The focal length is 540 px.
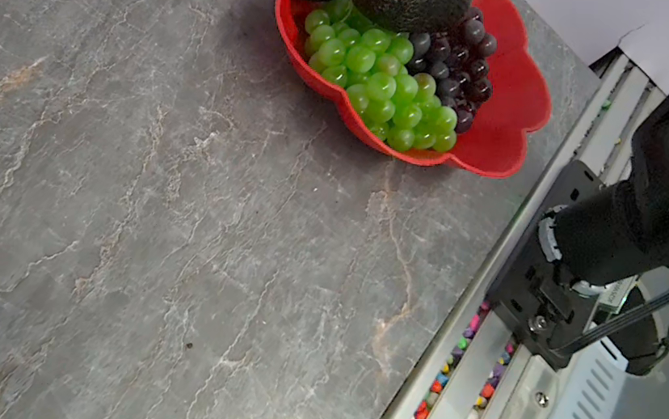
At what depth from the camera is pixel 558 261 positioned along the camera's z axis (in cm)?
49.0

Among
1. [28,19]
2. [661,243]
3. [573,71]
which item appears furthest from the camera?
[573,71]

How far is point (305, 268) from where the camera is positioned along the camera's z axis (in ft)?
1.20

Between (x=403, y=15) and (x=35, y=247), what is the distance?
0.905ft

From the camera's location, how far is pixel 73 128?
12.08 inches

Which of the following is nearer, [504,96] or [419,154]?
[419,154]

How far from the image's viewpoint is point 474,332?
434mm

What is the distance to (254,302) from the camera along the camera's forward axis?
333mm

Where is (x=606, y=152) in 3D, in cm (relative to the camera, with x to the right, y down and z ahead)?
(24.3, -5.0, 62.7)

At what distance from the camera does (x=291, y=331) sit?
340 millimetres

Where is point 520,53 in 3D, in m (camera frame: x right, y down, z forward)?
(0.141, -0.119, 0.518)

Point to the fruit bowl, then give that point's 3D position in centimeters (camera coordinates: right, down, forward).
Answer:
(511, 102), at (13.0, -7.9, 50.0)

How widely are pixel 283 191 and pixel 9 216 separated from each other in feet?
0.60

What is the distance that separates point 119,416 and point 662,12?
2.244 feet

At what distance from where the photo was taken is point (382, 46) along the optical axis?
1.334ft

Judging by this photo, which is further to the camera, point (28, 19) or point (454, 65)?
point (454, 65)

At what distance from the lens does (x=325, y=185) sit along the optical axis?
1.328ft

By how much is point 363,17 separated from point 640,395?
33.8cm
